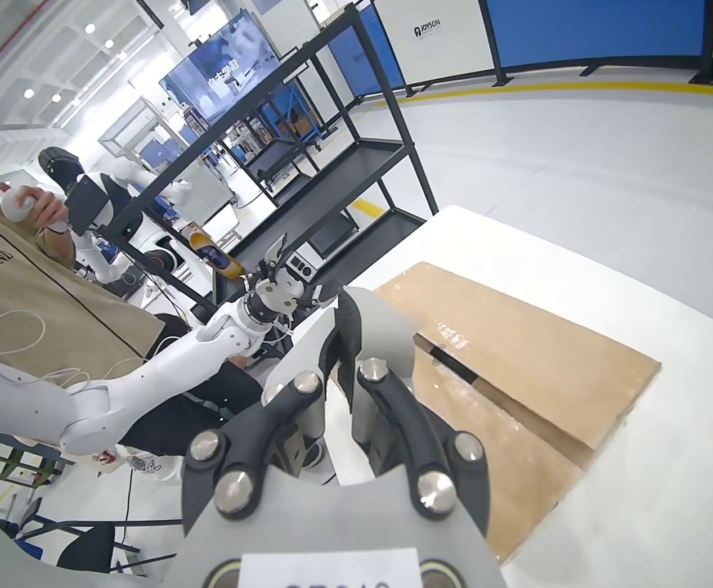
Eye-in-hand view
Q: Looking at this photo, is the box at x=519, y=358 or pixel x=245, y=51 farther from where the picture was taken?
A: Pixel x=245, y=51.
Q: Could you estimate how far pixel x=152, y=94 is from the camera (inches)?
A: 143 in.
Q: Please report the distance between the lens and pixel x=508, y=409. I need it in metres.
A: 0.26 m.
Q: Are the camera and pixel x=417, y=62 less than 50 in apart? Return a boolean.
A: False
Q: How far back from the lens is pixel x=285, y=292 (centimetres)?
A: 45 cm.
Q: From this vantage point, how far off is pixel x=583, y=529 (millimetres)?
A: 288 mm.
